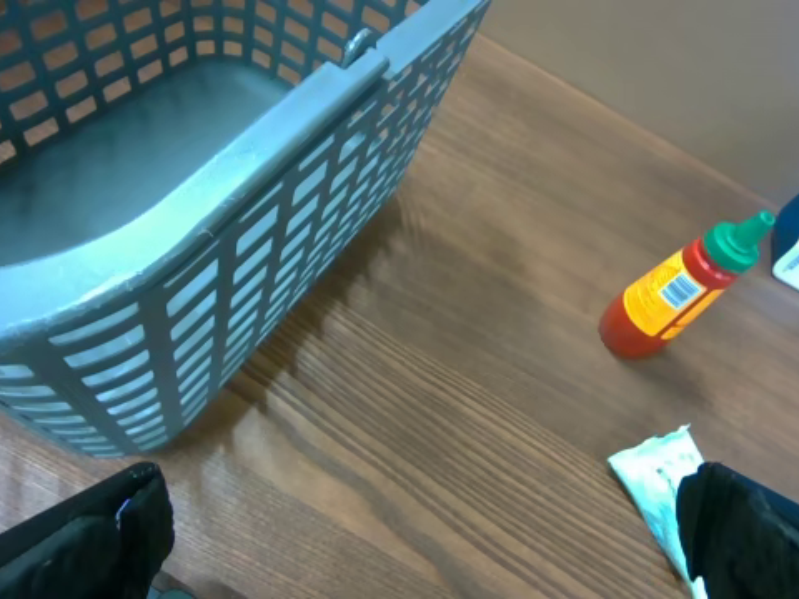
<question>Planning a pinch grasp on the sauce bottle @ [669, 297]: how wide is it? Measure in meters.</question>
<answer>0.047 m.</answer>
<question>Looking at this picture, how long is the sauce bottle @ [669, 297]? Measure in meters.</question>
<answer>0.177 m.</answer>
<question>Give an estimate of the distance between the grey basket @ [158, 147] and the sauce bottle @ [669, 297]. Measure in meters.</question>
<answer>0.446 m.</answer>
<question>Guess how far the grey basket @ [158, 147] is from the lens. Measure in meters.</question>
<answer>0.456 m.</answer>
